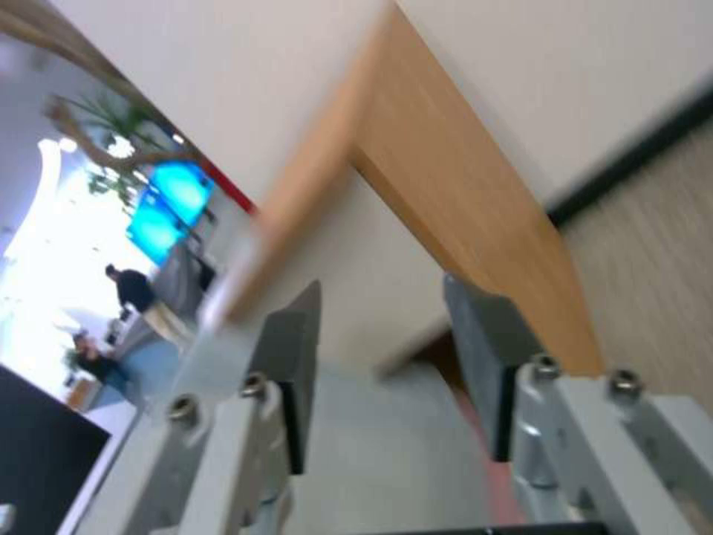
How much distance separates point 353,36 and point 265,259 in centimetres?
36.5

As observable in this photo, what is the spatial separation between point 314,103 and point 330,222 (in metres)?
0.377

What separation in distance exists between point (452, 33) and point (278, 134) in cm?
33.2

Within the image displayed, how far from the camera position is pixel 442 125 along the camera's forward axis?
0.428 meters

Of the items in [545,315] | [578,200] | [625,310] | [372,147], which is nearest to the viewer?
[372,147]

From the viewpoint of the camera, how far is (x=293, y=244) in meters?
0.345

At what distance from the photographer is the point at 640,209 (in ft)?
1.872

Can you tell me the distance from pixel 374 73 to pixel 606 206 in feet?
1.632

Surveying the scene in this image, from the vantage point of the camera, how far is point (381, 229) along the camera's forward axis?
32.2 centimetres

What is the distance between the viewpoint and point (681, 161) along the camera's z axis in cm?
56.2

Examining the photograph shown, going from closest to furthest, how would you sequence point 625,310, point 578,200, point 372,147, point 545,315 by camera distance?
point 372,147
point 545,315
point 625,310
point 578,200

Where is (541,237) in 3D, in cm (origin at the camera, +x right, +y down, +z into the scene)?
(26.9, -3.5, 53.2)

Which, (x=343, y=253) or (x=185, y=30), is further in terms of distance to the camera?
(x=185, y=30)

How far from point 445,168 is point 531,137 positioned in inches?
13.55

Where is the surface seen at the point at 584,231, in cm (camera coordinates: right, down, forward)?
(39.7, -5.0, 63.6)

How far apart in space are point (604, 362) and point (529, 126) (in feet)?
1.024

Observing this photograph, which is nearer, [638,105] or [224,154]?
[638,105]

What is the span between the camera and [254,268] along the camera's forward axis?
1.201 ft

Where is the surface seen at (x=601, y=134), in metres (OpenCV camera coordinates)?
(0.417, -0.173, 0.618)

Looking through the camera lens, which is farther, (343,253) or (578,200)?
(578,200)

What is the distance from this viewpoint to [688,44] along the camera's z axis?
536 millimetres

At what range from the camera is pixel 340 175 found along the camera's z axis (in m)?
0.293

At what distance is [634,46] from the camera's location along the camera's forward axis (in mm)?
544
